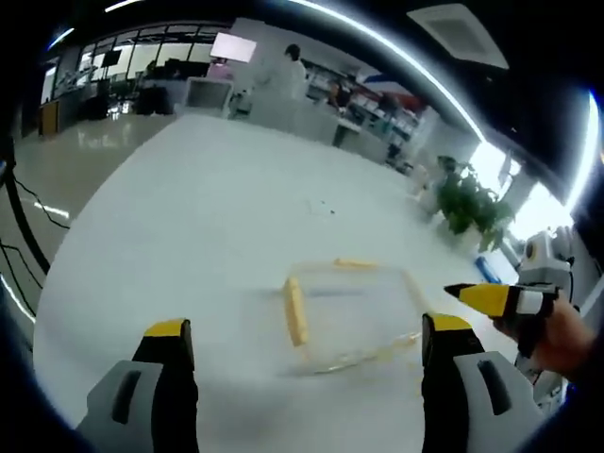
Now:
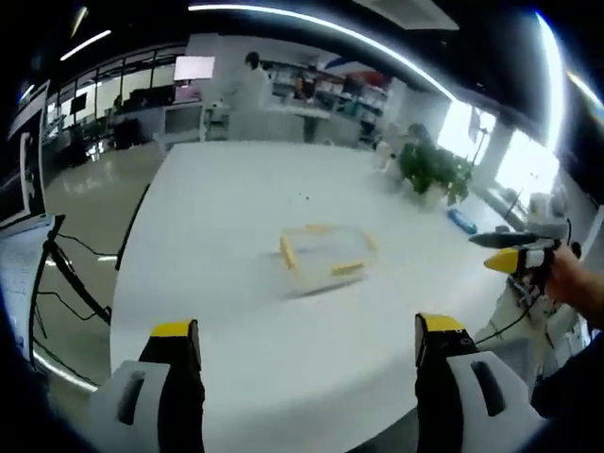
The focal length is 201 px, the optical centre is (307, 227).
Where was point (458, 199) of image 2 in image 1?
[490, 247]
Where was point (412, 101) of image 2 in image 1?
[442, 133]
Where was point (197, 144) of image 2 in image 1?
[213, 119]
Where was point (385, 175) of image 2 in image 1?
[419, 203]
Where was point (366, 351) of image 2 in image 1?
out of view
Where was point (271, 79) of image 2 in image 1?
[308, 80]
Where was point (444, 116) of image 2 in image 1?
[470, 155]
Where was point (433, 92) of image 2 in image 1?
[464, 129]
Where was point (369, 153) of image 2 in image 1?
[401, 175]
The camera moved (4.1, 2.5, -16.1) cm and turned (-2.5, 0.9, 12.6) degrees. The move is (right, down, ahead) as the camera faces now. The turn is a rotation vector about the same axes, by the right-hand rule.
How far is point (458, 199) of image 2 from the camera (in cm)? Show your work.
Match in image 1: (490, 247)
Lens distortion: too large to triangulate
Estimated depth ≈ 75.1 cm
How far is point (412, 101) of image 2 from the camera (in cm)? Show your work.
Match in image 1: (442, 133)
Lens distortion: too large to triangulate
Estimated depth ≈ 453.4 cm
